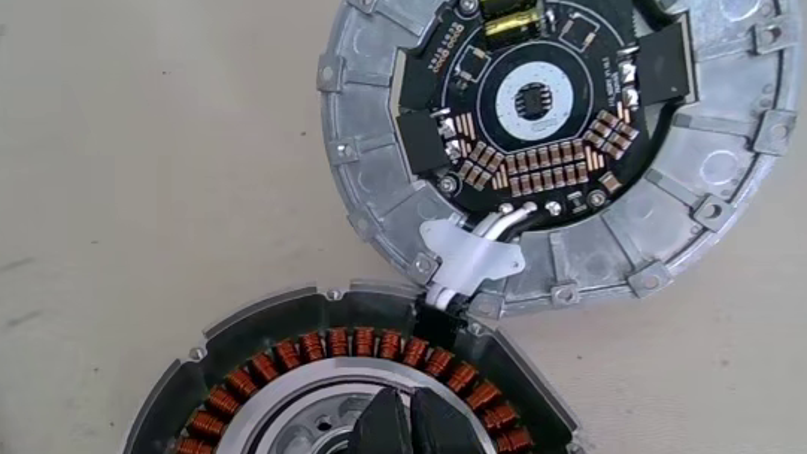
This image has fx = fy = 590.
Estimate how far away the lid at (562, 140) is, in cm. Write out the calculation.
Real size ~ 9.1 cm
Opposite edges: (325, 140), (788, 140)
Apparent size = 788 - 325 = 463 px
Depth = focal length * real size / apparent size = 590 * 9.1 / 463 = 11.6 cm
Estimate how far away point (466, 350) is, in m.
0.135
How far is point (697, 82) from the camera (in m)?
0.113
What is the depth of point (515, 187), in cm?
12.9
